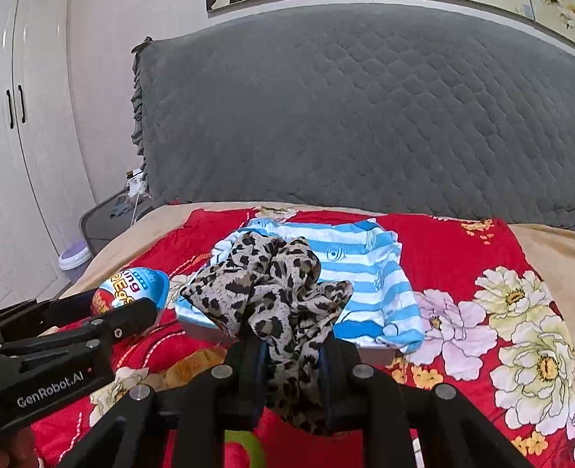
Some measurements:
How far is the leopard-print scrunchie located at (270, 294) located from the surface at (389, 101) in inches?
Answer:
26.2
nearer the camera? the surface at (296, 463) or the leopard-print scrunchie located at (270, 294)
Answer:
leopard-print scrunchie located at (270, 294)
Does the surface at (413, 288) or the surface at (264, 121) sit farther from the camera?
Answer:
surface at (264, 121)
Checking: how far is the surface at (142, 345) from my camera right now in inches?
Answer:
13.5
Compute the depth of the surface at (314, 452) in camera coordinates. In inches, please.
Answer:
8.1
